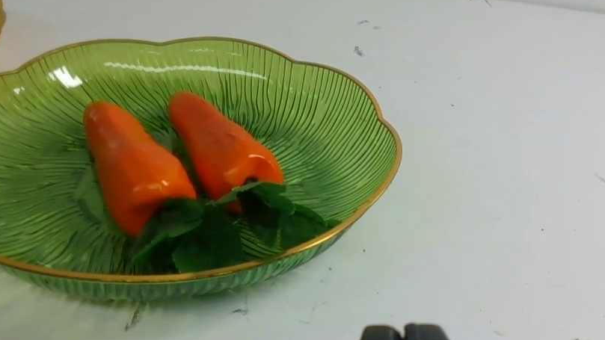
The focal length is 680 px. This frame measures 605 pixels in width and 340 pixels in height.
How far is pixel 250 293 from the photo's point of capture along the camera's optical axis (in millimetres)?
331

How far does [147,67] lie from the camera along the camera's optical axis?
0.44 metres

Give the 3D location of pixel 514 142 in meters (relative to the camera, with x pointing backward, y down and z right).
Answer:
(-0.445, -0.019, 0.142)

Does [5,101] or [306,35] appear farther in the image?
[306,35]

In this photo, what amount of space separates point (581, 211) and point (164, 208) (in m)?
0.23

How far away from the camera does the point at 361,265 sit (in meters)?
0.35

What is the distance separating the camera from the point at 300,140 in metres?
0.42

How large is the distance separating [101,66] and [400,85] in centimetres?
20.7

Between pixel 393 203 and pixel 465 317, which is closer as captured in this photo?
pixel 465 317

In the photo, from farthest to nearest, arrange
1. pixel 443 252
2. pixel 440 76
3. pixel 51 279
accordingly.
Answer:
pixel 440 76 > pixel 443 252 > pixel 51 279

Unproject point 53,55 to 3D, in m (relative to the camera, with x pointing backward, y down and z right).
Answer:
(-0.423, -0.067, -0.144)

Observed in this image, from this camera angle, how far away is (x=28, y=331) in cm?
31.3

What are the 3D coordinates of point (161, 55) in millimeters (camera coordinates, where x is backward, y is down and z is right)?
(-444, -72, -88)

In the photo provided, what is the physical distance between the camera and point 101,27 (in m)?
0.57

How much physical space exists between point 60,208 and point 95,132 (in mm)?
46

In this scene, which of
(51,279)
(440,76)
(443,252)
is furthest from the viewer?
(440,76)

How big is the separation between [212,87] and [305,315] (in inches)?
7.26

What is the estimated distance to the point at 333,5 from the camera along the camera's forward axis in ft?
2.04

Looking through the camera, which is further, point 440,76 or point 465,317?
point 440,76

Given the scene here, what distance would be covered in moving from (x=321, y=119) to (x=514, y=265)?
0.15m

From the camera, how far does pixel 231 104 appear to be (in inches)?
17.42

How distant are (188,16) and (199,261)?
1.083 feet

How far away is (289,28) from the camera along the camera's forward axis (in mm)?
579
